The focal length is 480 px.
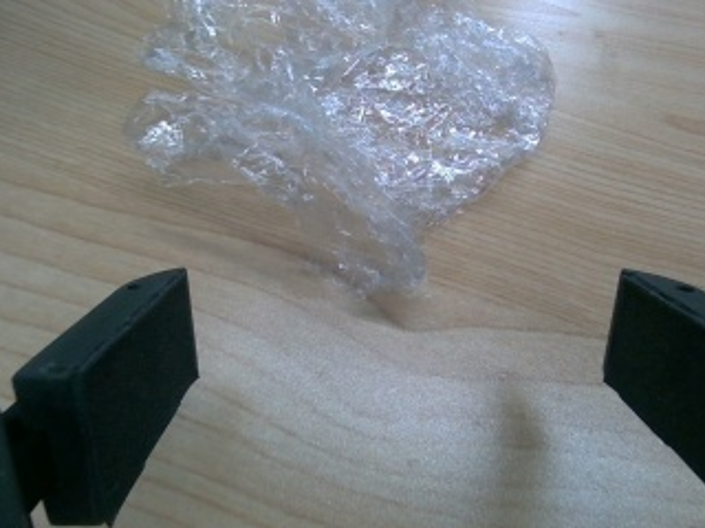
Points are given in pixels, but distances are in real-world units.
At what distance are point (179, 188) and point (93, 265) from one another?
0.109 ft

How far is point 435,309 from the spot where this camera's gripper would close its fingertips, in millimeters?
21

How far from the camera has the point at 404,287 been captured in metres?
0.131

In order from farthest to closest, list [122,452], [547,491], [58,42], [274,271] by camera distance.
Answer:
[58,42]
[274,271]
[547,491]
[122,452]

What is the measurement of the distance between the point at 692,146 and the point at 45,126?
0.216 m

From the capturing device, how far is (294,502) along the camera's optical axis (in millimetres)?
105

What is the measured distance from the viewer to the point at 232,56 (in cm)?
17.5

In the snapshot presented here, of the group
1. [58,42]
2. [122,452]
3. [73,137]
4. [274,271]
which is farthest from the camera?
[58,42]

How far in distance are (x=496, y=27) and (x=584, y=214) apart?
3.37 inches

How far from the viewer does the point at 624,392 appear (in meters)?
0.087

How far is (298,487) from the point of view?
0.107 metres

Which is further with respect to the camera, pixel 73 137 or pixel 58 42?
pixel 58 42

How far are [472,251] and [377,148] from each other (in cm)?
4.3

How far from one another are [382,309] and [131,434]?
72mm

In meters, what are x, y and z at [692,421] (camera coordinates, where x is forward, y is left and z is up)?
(0.073, -0.052, -0.024)

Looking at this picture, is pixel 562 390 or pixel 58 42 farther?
pixel 58 42

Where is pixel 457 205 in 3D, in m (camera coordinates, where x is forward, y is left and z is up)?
(0.142, -0.031, 0.017)

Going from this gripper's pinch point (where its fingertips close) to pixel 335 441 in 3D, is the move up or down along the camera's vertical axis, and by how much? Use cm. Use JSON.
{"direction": "down", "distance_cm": 3.5}

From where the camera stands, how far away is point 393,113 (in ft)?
0.503

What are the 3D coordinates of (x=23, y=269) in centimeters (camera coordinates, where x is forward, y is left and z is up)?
(13.1, 9.0, -0.1)

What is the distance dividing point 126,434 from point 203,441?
46 millimetres

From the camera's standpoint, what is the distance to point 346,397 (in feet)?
0.383

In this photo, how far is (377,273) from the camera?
13.2cm

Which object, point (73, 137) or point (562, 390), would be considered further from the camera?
point (73, 137)

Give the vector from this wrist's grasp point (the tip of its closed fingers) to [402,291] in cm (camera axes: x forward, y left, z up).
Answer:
(1.8, -0.4, -0.1)

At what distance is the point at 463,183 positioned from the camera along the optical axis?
0.144 metres

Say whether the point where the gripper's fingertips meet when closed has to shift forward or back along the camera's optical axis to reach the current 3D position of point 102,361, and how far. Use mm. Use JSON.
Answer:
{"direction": "back", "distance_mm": 50}
